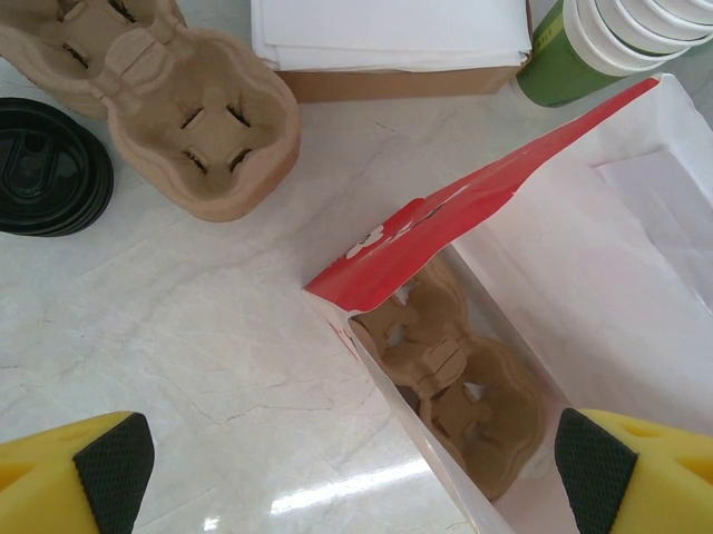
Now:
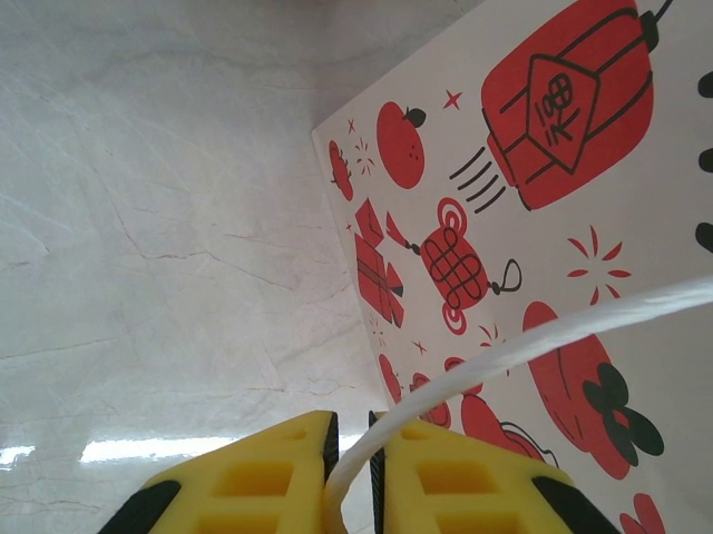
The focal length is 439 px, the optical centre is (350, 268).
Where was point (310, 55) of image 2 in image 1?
[282, 231]
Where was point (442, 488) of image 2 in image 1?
on the gripper
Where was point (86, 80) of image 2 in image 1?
[143, 322]
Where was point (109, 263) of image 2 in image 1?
[197, 435]
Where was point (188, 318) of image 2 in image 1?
[261, 455]
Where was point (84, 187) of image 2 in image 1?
[165, 392]
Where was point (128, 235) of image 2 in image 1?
[202, 413]
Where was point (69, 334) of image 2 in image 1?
[188, 491]
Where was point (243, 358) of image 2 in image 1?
[310, 471]
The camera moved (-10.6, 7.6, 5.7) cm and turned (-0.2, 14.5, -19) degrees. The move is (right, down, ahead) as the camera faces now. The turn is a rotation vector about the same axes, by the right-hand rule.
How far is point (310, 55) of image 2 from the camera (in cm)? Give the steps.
Same point in image 1: (282, 231)
Lens distortion: small
Corrected for the turn = (282, 231) rotated by (0.2, -14.5, 19) degrees = (181, 186)
Shift in y = 186 - 55 = 131 px
Pixels from centre = 186 - 268 = -82 px
Depth = (focal length * move down - pixels from centre * move ahead) / shift = (439 * 7.6 - (-82) * 5.7) / 131 = (3336.4 - (-467.4)) / 131 = 3803.8 / 131 = 29.0 cm
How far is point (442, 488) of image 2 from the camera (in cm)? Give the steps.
Same point in image 1: it moves with the camera, so can't triangulate
Depth: about 6.9 cm
